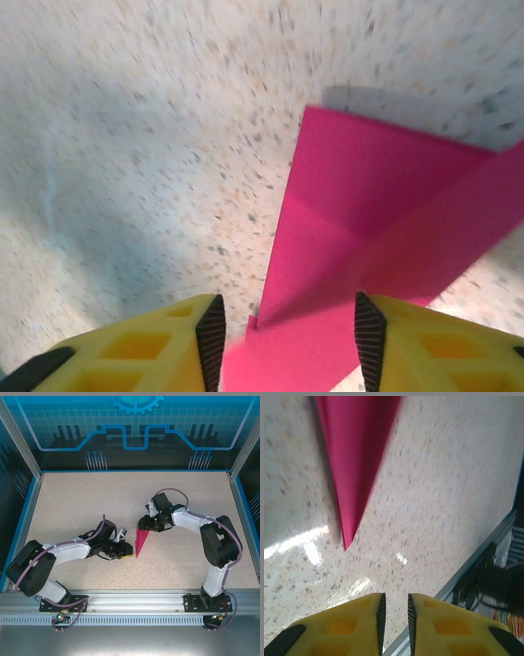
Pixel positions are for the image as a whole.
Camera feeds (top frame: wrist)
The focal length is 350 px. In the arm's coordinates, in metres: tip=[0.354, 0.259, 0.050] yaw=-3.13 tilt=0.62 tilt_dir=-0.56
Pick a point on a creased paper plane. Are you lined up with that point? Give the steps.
Creased paper plane: at (382, 206)
Going straight down, the gripper lands at: (348, 263)
Offset right in the picture ≈ 0.012 m
Offset up in the picture ≈ 0.023 m
Picture right, in the arm's axes = (cos(yaw), sin(yaw)) = (cos(-3.13), sin(-3.13)) = (-1.000, -0.012)
Picture up, in the arm's axes = (-sin(yaw), cos(yaw)) = (0.012, -1.000)
Move = offset right * picture right + offset up * picture up = 0.012 * (-1.000, -0.012) + 0.023 * (0.012, -1.000) = (-0.012, -0.023) m
Target = tip + move = (0.354, 0.259) + (-0.012, -0.023) = (0.342, 0.236) m
Length of the move = sqrt((-0.012)^2 + (-0.023)^2) = 0.026 m
Lined up (within 0.02 m)? 0.026 >= 0.02, so no
